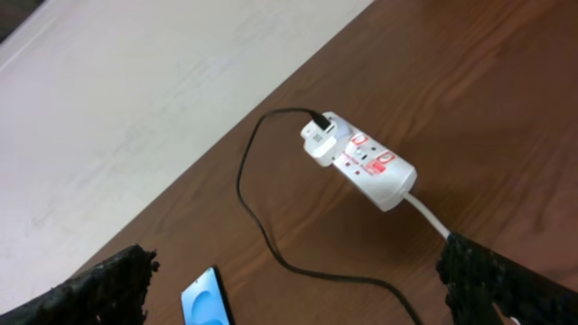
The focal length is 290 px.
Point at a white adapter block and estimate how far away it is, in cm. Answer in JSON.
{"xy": [340, 145], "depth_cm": 41.5}
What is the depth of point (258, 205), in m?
0.491
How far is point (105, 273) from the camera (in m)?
0.073
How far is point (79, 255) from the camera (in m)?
0.663
